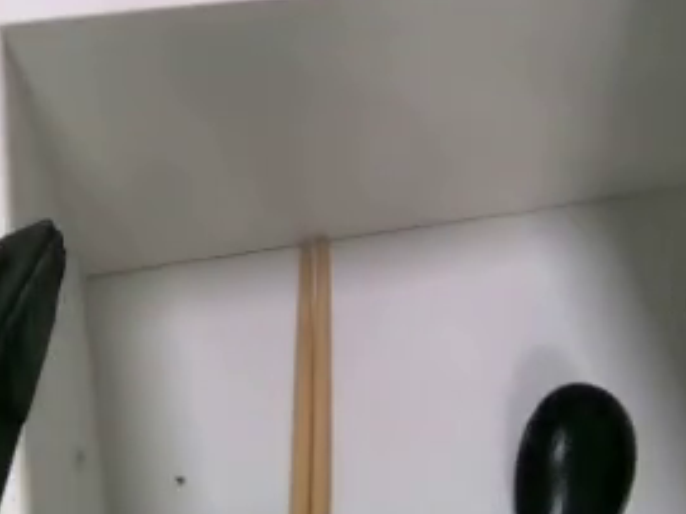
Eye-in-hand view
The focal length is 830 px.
1. Checking: how far is the black spoon located at x=563, y=502 from my camera right now (inches)? Tell me briefly.
Estimated at 10.8 inches.
2. Measure the point at x=261, y=300 to the black spoon located at x=563, y=502, straight line. (Unit: inches) Tell me briefly.
5.1 inches or so.
3. Estimate the true distance between the point at x=588, y=398 and the point at x=294, y=46. (Unit: inches) Tell me briefly.
Around 6.1 inches.
